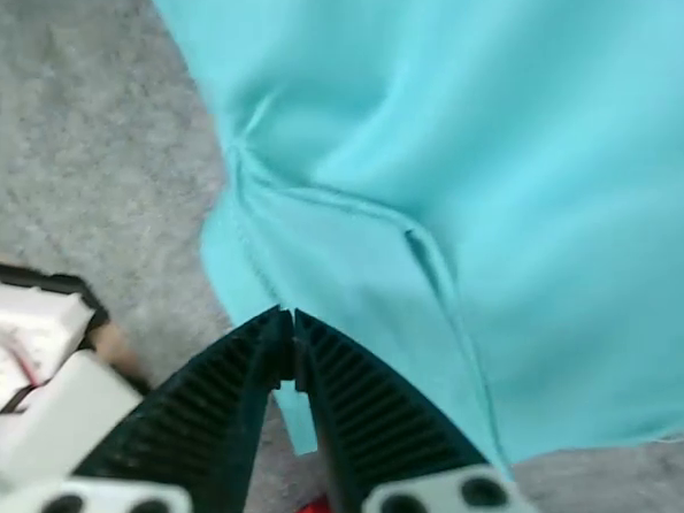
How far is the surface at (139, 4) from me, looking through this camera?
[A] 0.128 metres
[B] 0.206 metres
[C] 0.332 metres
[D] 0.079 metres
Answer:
A
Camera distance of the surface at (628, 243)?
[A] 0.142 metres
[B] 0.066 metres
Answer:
A
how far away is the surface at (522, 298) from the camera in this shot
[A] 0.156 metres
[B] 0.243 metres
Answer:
A
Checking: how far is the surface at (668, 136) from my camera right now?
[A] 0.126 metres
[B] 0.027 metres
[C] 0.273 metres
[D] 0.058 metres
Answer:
A
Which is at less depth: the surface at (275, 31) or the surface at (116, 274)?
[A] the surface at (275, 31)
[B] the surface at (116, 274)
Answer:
A
